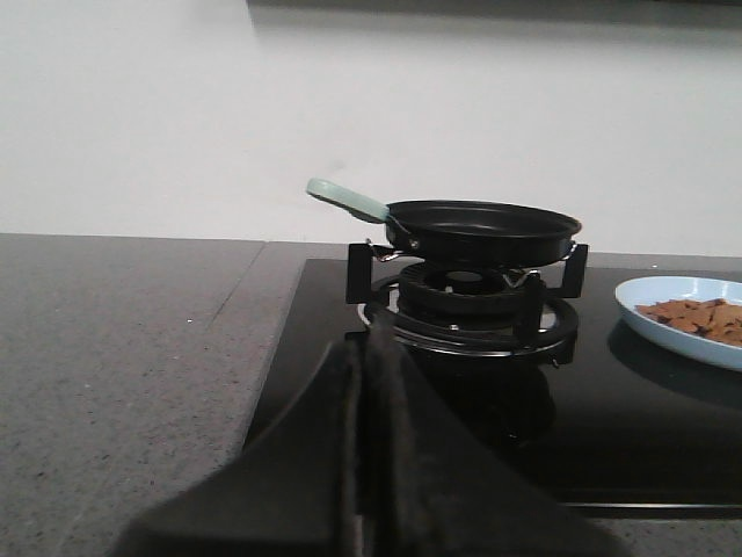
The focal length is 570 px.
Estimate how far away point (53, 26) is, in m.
0.666
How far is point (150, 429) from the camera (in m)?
0.312
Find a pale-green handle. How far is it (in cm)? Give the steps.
Pixel: (364, 208)
Edges: (307, 185), (386, 217)
Apparent span = √((386 - 307)² + (217 - 185)²) = 85 px
Real span ≈ 6.2 cm
Depth = focal length × real span / apparent span = 570 × 6.2 / 85 = 41.6 cm
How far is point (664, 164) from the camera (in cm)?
73.4
